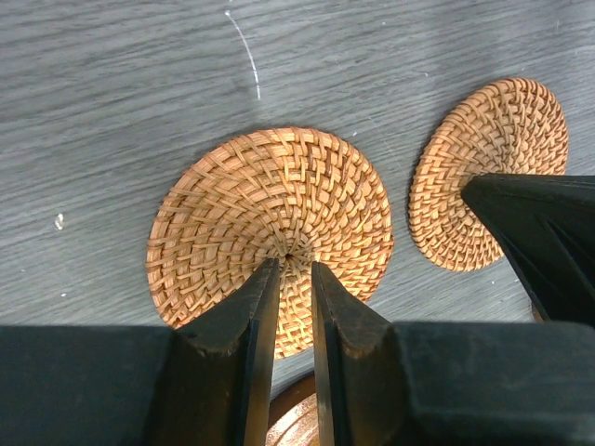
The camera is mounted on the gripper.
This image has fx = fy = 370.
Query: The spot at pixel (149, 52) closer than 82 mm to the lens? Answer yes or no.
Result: No.
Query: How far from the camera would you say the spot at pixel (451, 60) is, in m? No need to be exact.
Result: 0.15 m.
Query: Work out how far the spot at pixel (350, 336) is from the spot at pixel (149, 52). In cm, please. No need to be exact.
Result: 10 cm.
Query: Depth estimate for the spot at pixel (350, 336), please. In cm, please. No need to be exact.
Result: 7 cm.
